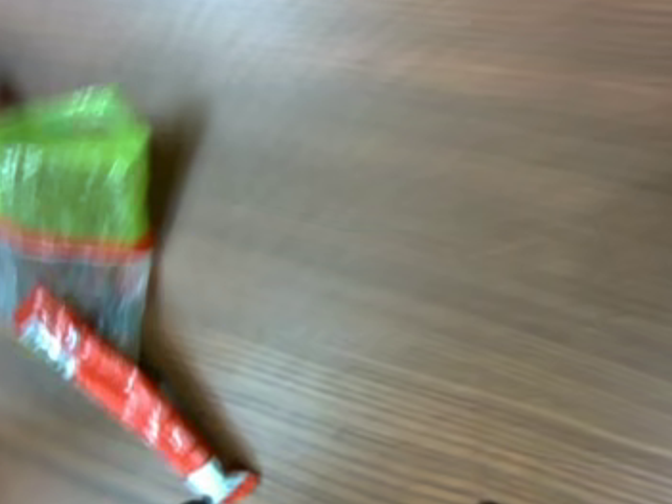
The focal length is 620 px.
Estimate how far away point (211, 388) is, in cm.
32.7
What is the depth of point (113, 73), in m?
0.286
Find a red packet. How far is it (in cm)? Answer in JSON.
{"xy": [52, 330], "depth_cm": 30.6}
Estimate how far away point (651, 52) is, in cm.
20.0
